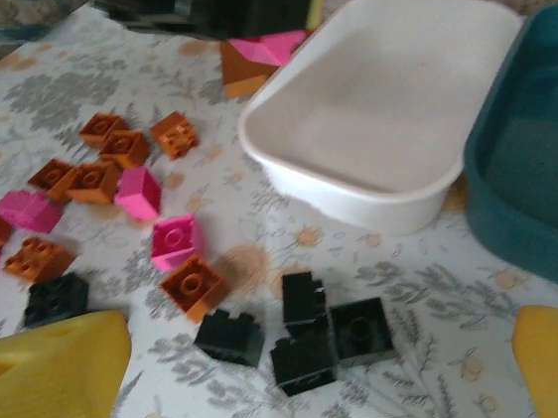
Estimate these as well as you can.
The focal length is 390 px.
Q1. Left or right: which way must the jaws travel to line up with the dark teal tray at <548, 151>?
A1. Right

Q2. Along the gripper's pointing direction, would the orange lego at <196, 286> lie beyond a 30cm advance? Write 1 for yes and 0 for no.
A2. 0

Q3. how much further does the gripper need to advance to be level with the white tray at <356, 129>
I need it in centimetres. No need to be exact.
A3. Around 27cm

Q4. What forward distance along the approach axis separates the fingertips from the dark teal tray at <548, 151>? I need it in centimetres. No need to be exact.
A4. Around 22cm

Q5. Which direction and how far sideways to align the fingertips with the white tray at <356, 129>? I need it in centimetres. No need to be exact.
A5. 4cm right

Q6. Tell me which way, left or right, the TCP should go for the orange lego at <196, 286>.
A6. Left

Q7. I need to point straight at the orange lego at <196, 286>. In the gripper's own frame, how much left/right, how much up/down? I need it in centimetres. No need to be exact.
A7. 8cm left, 10cm down

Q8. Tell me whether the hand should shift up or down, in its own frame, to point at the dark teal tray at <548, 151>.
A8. Down

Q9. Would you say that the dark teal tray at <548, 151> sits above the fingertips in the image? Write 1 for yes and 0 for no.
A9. 1

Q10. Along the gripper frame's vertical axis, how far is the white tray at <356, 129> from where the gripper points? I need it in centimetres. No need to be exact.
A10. 3cm down

